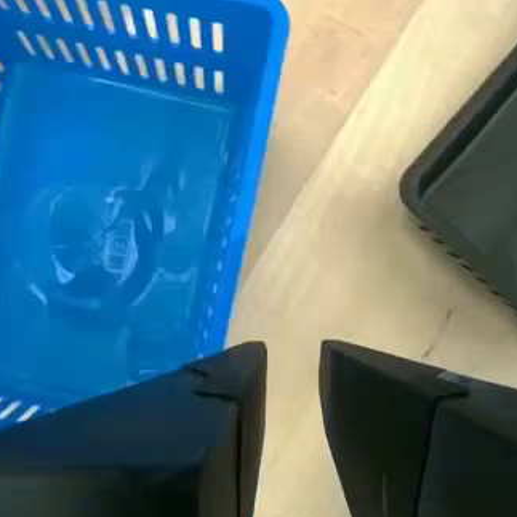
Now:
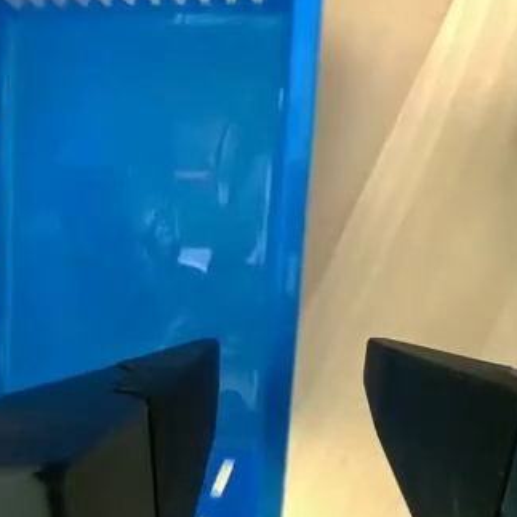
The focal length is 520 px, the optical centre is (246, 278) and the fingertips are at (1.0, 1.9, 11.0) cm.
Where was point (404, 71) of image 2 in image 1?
[309, 160]
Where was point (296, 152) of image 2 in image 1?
[241, 224]
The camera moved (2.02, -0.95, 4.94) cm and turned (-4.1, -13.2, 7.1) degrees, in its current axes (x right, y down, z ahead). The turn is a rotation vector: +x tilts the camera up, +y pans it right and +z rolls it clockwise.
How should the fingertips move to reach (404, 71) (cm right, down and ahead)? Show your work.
In image 1: (309, 160)
Lens distortion: small, but there's too little parallax to triangulate reliably
Depth ≈ 14.2 cm
Right of the camera = (x − centre x) × depth / focal length = (404 − 246) × 14.2 / 520 = 4.3 cm
Down from the camera = (y − centre y) × depth / focal length = (71 − 278) × 14.2 / 520 = -5.7 cm
Offset = (right, down, depth) − fingertips = (4.3, -5.7, 14.2) − (1.0, 1.9, 11.0) = (3.3, -7.6, 3.2) cm
Between the fingers? no
